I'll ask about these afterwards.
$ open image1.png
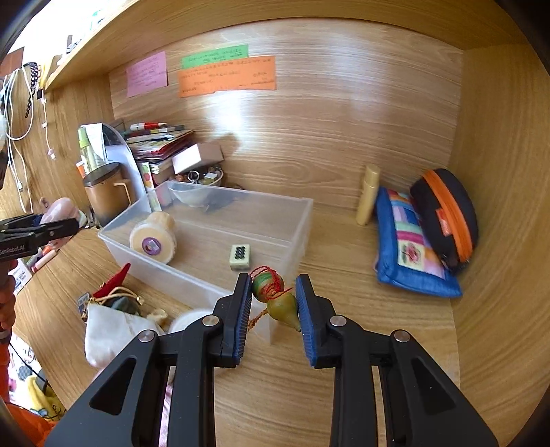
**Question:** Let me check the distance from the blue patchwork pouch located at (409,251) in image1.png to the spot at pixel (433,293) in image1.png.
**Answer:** 6.1 centimeters

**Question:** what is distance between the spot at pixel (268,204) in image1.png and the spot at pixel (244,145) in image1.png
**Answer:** 16.2 centimeters

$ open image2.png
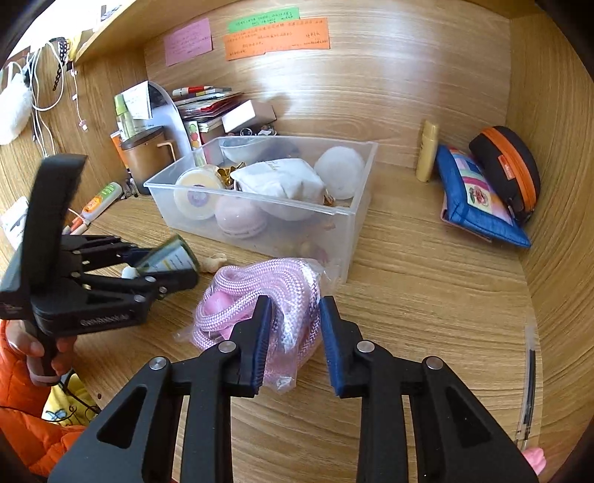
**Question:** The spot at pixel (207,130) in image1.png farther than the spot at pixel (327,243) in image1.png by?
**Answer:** 7.0 centimeters

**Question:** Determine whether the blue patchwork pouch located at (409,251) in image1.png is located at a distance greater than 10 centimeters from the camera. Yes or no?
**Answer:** yes

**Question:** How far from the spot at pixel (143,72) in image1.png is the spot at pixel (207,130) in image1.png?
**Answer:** 23.7 centimeters

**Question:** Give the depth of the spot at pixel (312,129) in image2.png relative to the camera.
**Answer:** 38.8 centimeters

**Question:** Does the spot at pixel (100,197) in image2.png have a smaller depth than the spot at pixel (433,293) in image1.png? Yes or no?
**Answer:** no

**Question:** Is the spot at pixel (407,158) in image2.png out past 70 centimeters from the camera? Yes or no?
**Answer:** no

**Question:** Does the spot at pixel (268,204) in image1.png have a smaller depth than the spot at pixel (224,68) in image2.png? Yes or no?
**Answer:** yes

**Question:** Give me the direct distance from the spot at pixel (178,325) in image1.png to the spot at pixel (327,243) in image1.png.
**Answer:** 23.1 centimeters

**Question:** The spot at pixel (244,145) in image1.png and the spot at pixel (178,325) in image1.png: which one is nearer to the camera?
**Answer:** the spot at pixel (178,325) in image1.png

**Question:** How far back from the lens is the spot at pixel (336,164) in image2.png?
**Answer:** 26.3 centimeters

